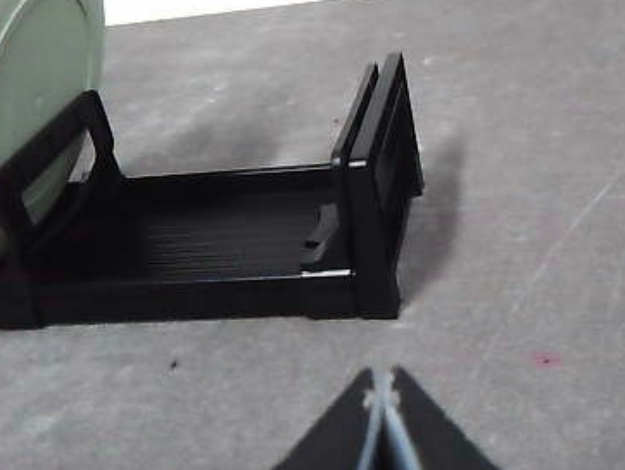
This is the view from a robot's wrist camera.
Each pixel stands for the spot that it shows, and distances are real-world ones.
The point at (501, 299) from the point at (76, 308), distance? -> Roughly 200 millimetres
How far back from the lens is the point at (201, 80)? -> Roughly 644 millimetres
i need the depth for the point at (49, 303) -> Roughly 385 millimetres
